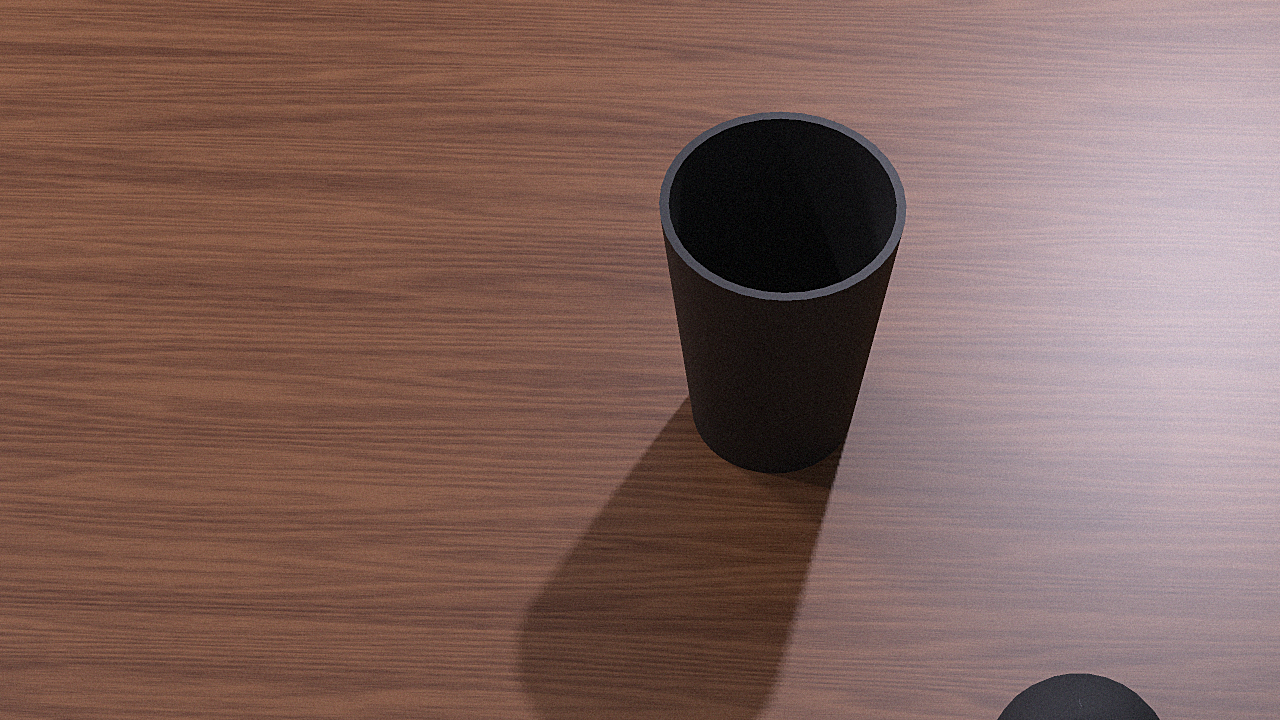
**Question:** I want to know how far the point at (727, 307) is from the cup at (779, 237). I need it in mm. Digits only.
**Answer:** 77

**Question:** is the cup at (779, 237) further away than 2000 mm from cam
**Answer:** No.

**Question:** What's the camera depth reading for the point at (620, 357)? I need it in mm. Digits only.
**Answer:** 1143

